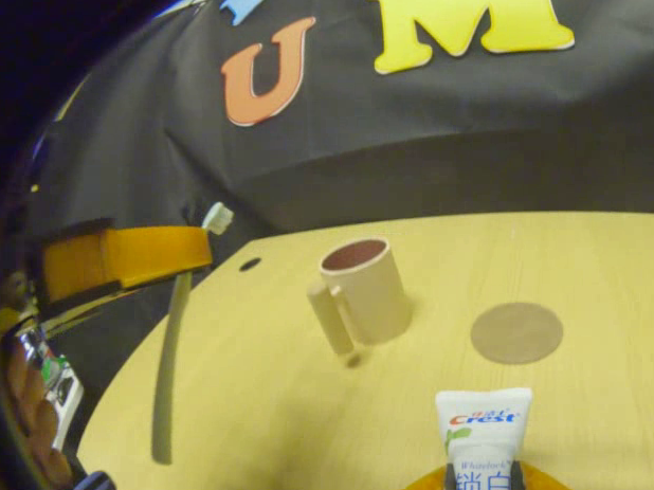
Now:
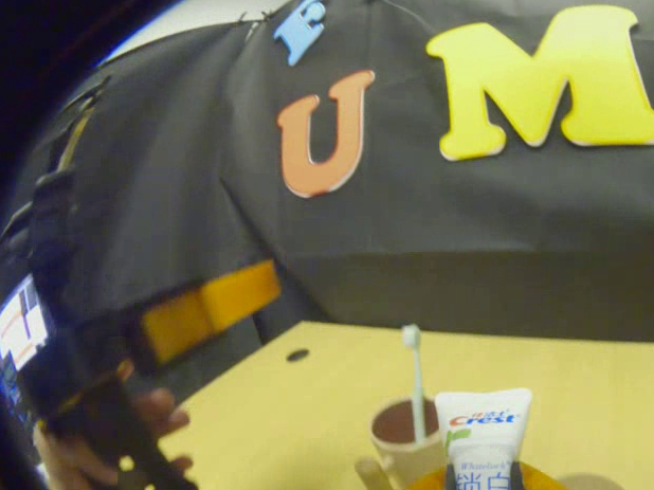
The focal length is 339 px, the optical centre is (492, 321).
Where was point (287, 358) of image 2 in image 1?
[241, 269]
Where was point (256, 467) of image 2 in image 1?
[225, 354]
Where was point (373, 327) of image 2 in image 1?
[317, 229]
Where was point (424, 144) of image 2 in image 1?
[360, 65]
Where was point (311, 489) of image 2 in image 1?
[276, 353]
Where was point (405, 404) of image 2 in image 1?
[354, 246]
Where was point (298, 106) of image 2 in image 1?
[242, 54]
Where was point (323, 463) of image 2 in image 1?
[285, 330]
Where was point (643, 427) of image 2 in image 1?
[566, 266]
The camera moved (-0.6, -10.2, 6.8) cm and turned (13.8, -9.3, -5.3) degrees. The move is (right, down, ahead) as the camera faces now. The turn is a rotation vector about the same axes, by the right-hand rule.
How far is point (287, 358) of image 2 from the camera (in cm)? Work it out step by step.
Match in image 1: (241, 269)
Lens distortion: too large to triangulate
Estimated depth ≈ 56.2 cm
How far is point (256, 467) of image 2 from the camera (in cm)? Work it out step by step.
Match in image 1: (225, 354)
Lens distortion: too large to triangulate
Estimated depth ≈ 30.9 cm
